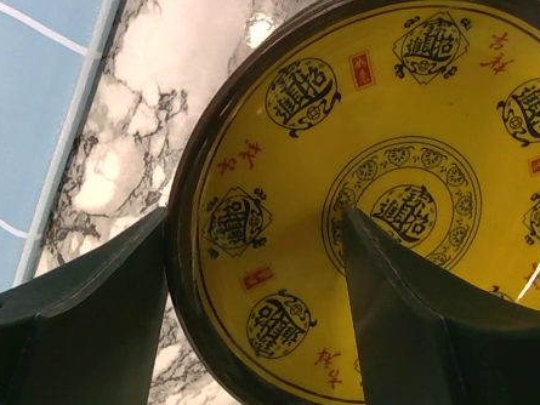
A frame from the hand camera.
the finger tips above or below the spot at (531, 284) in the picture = above
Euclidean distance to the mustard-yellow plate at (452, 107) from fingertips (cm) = 6.9
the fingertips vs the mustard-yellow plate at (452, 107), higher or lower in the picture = lower
